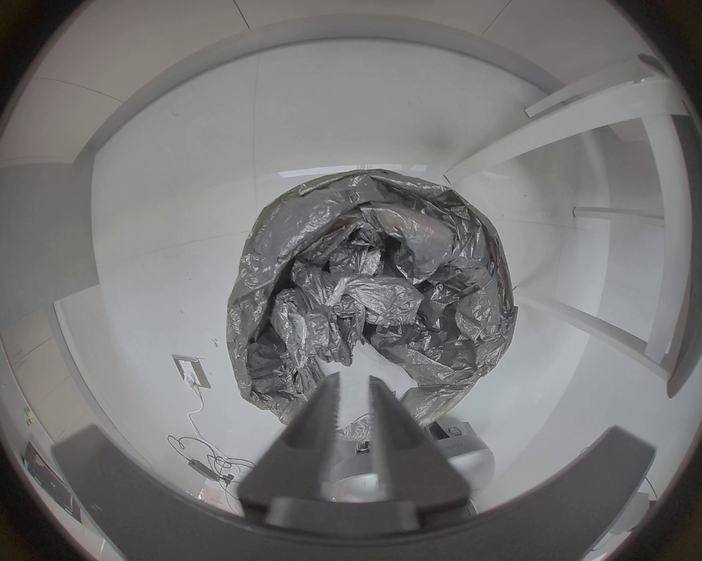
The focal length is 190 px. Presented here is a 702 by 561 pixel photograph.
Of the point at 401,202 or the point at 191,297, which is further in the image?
the point at 191,297

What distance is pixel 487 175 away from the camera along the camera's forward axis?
0.326m

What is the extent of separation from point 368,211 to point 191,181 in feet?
1.517

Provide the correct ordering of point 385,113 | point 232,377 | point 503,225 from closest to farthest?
point 385,113, point 503,225, point 232,377

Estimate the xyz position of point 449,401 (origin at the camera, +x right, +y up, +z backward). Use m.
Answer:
(0.100, -0.122, -0.156)

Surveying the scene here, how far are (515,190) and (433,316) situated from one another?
17.38 inches

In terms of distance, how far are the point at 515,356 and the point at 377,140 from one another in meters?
0.704

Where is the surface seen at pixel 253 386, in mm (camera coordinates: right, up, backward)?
(-86, -94, -144)

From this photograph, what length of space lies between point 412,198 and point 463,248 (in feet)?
0.153

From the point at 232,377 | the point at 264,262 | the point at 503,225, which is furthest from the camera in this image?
the point at 232,377

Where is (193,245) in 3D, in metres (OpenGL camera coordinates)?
(-0.357, 0.081, -0.352)

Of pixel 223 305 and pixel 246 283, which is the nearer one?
pixel 246 283

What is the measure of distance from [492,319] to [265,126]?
18.84 inches

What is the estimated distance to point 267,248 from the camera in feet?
0.314

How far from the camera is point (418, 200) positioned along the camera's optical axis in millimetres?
111

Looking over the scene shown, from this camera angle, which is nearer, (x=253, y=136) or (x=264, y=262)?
(x=264, y=262)

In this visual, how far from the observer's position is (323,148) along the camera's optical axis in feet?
1.031

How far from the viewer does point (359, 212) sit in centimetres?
10.6

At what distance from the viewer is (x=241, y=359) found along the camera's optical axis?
0.113 meters

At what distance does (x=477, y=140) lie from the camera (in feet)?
1.001

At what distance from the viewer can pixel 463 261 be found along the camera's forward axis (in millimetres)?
114

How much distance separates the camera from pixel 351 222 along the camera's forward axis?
10.2 centimetres

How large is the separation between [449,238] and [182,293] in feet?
1.824
